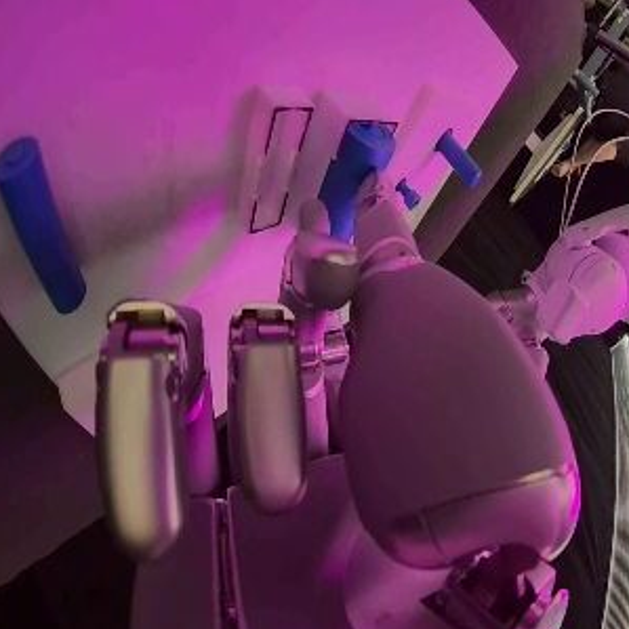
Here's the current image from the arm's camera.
- the blue peg at pixel (350, 173) depth from viewpoint: 4.7 in.
- the spot at pixel (291, 184) distance from viewpoint: 5.0 in.
- the blue peg at pixel (350, 173)–the spot at pixel (335, 175) distance: 0.3 in.
- far object the spot at pixel (560, 364) vs the spot at pixel (550, 62): The spot at pixel (560, 364).
- real distance the spot at pixel (560, 364) to the spot at pixel (550, 62): 77.6 in.
